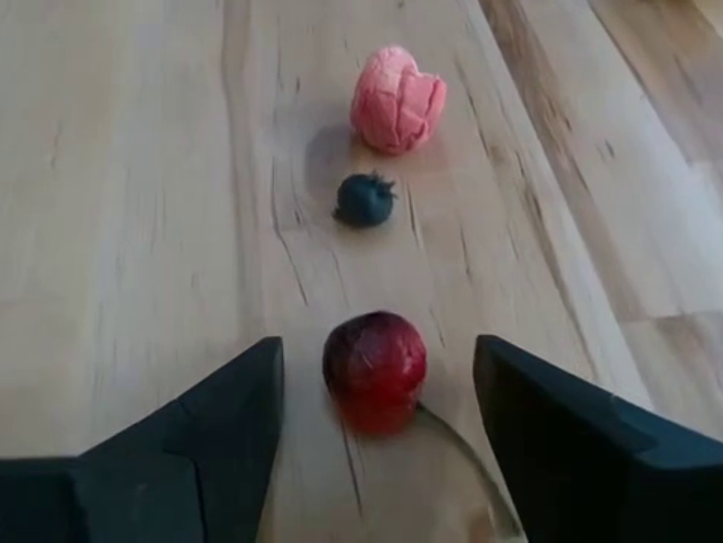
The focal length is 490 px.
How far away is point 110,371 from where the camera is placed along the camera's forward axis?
11.3cm

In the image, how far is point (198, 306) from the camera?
123 millimetres

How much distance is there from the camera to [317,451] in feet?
0.351

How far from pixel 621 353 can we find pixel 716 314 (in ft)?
0.100

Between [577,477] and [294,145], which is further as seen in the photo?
[294,145]

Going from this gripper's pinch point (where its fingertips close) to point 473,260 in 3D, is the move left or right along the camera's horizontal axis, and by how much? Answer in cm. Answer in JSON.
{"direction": "right", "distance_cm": 2.5}

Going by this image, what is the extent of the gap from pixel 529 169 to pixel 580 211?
2.0 centimetres

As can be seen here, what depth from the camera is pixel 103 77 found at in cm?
16.4

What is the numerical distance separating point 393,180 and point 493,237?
1.32 inches

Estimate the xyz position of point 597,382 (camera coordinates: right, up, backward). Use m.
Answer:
(0.056, -0.027, -0.120)

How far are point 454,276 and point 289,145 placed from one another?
0.065 meters

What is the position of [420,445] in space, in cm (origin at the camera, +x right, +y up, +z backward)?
(1.3, -3.9, -10.9)

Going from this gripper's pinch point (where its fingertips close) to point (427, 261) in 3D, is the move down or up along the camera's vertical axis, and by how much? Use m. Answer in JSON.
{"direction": "up", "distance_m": 0.022}

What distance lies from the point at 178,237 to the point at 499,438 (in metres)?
0.095

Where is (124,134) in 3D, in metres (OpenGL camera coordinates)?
(-0.074, 0.043, -0.151)

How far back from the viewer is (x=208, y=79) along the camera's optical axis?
16.6 centimetres

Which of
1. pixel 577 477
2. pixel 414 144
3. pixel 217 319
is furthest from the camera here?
pixel 414 144

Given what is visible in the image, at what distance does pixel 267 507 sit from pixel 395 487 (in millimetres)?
27

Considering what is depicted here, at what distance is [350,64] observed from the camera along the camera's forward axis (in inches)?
6.86

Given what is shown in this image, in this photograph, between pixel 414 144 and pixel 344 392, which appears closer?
pixel 344 392

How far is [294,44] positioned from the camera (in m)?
0.178

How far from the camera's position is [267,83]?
16.6 cm

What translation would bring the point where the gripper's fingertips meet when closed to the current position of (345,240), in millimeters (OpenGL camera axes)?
(-10, 28, -27)

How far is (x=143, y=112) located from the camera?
0.512 ft

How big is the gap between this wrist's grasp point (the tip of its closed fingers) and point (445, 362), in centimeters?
1.8

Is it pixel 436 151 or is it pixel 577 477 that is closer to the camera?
pixel 577 477

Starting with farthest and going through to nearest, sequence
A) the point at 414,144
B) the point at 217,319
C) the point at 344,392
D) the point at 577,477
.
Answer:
1. the point at 414,144
2. the point at 217,319
3. the point at 344,392
4. the point at 577,477
